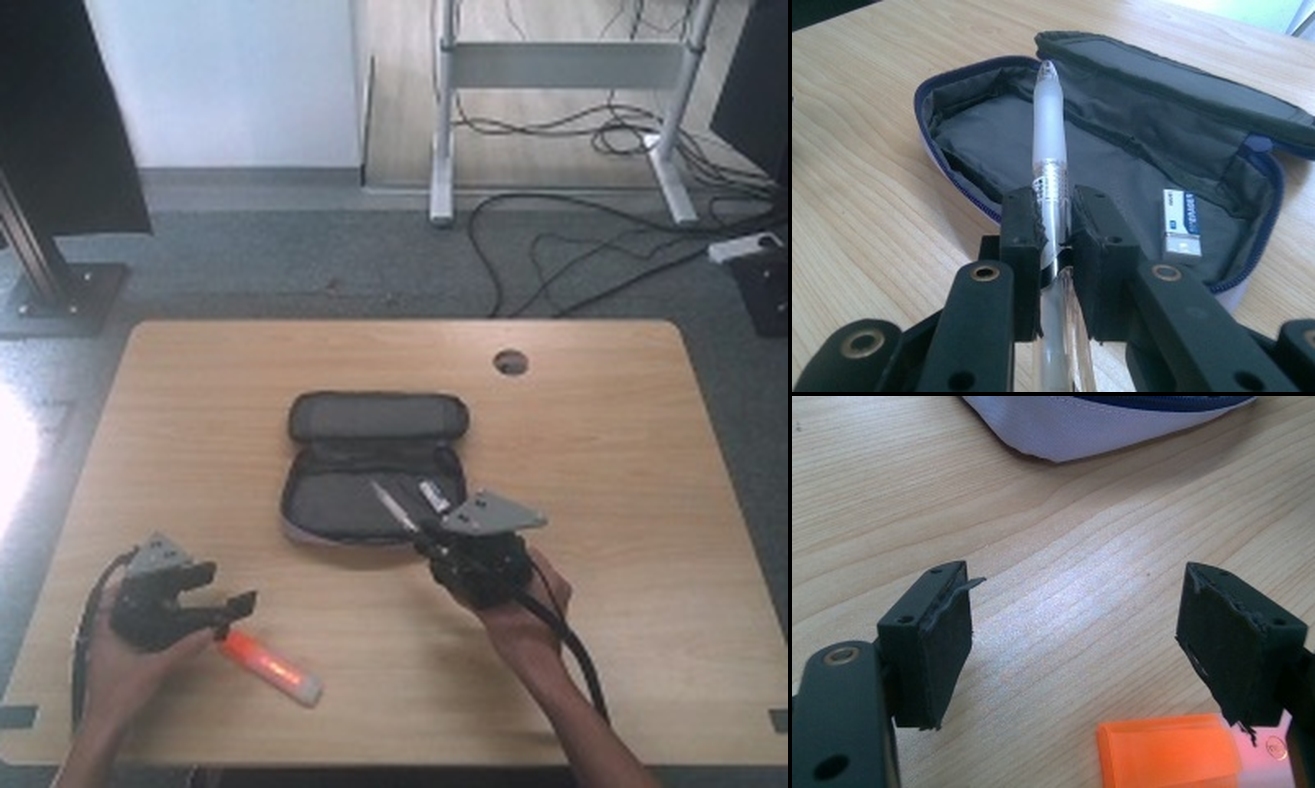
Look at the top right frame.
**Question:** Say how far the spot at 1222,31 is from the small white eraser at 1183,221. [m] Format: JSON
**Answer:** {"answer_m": 0.288}

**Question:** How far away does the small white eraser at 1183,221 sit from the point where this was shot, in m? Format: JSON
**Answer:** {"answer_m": 0.198}

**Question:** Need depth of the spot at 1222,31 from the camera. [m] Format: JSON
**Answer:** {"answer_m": 0.388}

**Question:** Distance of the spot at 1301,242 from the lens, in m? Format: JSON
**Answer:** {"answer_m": 0.214}

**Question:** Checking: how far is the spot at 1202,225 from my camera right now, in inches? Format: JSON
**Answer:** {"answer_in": 8.2}

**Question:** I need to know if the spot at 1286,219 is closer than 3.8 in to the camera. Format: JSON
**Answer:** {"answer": false}

